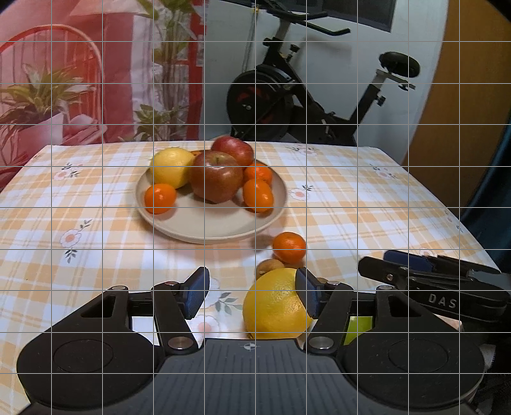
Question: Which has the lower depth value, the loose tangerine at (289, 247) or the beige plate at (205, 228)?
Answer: The loose tangerine

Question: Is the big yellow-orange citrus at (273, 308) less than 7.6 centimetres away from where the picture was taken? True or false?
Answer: False

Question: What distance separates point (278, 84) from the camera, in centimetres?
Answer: 115.1 centimetres

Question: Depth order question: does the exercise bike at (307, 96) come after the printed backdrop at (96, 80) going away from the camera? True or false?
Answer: True

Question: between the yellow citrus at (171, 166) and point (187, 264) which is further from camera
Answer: The yellow citrus at (171, 166)

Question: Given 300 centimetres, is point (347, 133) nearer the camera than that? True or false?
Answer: True

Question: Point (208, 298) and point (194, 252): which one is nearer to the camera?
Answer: Point (208, 298)

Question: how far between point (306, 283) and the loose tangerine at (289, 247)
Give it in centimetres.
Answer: 11.3 centimetres

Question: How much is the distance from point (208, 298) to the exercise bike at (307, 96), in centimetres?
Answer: 119.9 centimetres

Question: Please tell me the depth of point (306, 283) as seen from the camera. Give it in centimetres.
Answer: 12.1 centimetres

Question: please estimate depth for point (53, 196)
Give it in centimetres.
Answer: 27.9 centimetres

